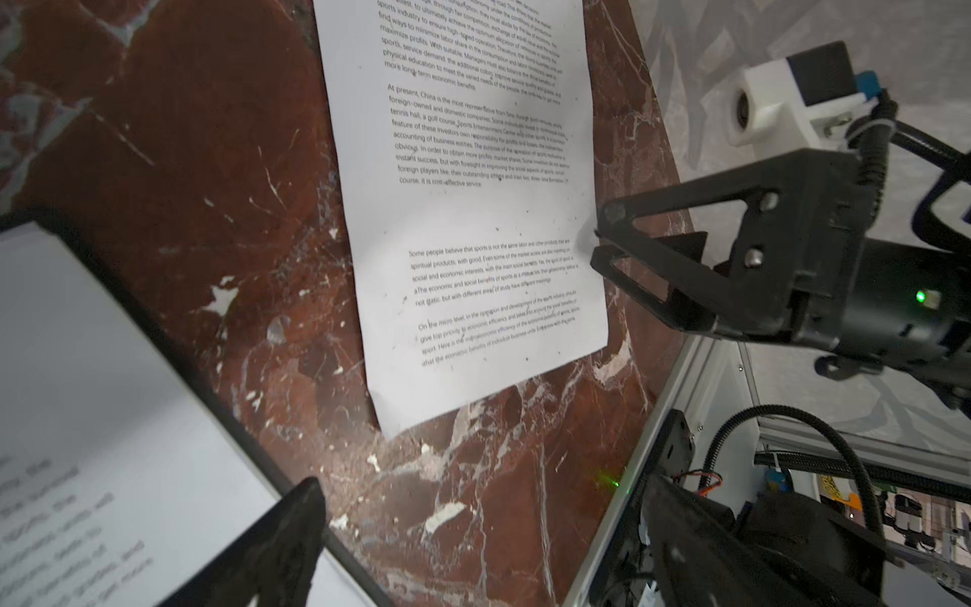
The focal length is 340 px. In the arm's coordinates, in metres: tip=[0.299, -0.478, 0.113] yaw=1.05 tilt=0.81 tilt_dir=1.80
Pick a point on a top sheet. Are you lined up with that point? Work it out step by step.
Top sheet: at (460, 81)
Spot straight below the gripper: (361, 419)
Gap right in the picture ≈ 0.053 m
Gap up in the picture ≈ 0.181 m
Picture right, in the arm's axes = (cos(yaw), sin(yaw)) = (cos(1.05), sin(1.05)) = (0.498, 0.867)
Picture up, in the arm's axes = (-sin(yaw), cos(yaw)) = (-0.867, 0.498)
Move = gap right × picture right + gap up × picture up = 0.053 × (0.498, 0.867) + 0.181 × (-0.867, 0.498) = (-0.131, 0.136) m
Target = tip + move = (0.299, -0.478) + (-0.131, 0.136) = (0.168, -0.342) m
Length of the move = √((-0.131)² + 0.136²) = 0.189 m
Lined up (within 0.02 m)? 0.189 ≥ 0.02, so no
